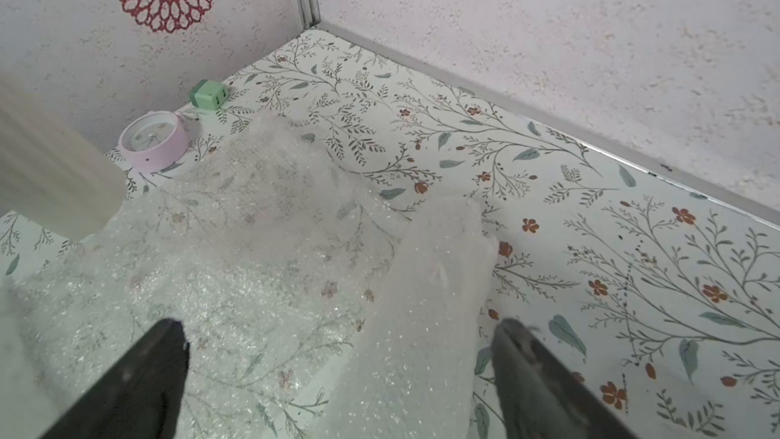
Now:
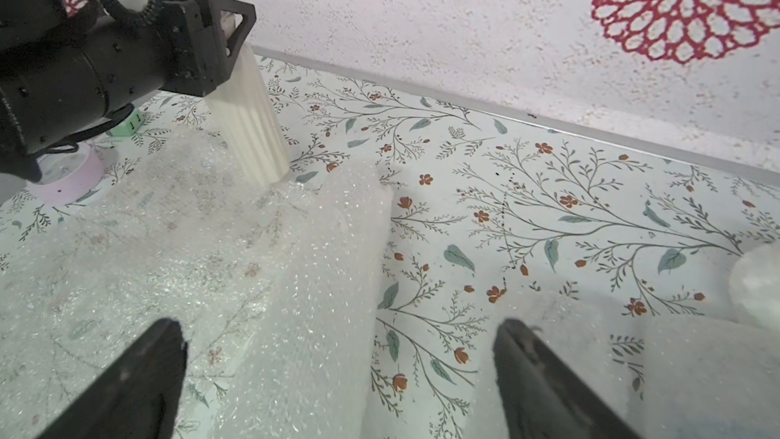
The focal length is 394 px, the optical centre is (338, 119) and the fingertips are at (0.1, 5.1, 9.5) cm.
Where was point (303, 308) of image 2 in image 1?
[388, 350]
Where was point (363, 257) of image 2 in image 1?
[457, 307]
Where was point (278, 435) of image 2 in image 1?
out of view
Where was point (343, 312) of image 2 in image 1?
[434, 369]
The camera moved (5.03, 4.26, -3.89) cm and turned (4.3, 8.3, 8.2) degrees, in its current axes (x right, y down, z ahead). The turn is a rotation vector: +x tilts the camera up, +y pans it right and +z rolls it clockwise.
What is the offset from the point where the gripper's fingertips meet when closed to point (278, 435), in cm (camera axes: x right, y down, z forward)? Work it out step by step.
In image 1: out of view, so can't triangulate
Depth ≈ 23.1 cm
Right of the camera ≈ -3.6 cm
Down from the camera ≈ 17.3 cm
Offset = (right, down, depth) − fingertips = (-3.6, 17.3, 23.1) − (0.1, 5.1, 9.5) = (-3.7, 12.2, 13.6) cm
If I closed now, would that point be between the fingertips? no
